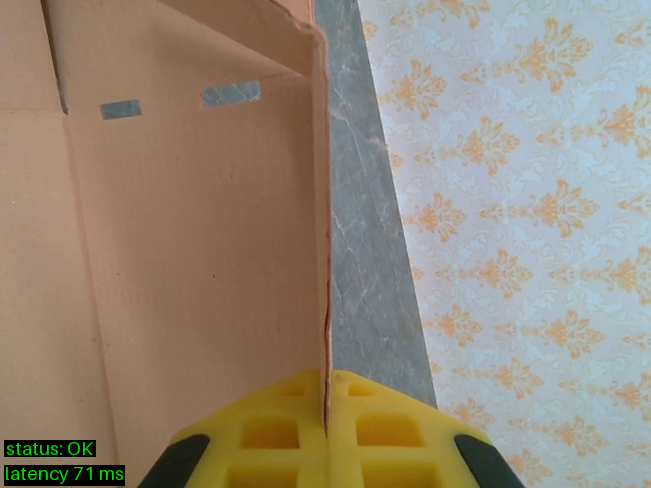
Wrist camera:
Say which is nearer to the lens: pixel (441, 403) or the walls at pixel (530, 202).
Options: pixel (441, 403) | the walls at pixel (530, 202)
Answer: the walls at pixel (530, 202)
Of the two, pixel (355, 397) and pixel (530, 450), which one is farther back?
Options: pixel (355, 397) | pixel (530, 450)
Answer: pixel (530, 450)
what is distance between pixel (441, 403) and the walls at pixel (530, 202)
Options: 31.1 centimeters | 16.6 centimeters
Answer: 31.1 centimeters
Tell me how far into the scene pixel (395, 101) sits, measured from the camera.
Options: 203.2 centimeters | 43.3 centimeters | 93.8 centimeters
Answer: 43.3 centimeters
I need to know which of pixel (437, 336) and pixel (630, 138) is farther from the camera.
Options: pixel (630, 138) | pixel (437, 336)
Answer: pixel (437, 336)
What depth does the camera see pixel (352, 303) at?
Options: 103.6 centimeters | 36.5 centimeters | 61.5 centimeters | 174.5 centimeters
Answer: 36.5 centimeters
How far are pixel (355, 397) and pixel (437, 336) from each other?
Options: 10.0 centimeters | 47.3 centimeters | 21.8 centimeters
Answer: 47.3 centimeters
